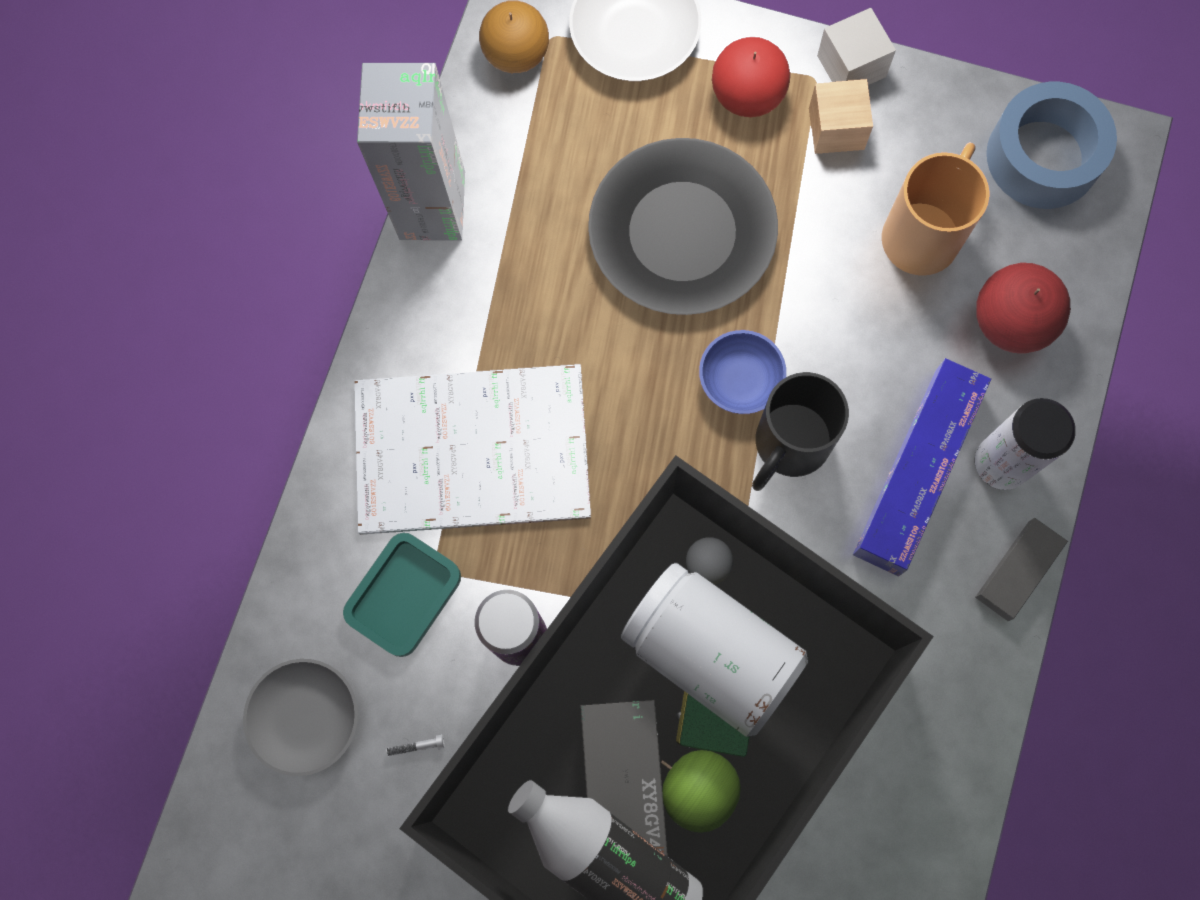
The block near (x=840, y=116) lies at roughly 1.28 meters from the camera.
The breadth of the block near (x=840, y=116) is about 0.06 meters.
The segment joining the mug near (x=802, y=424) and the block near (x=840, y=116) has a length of 0.30 meters.
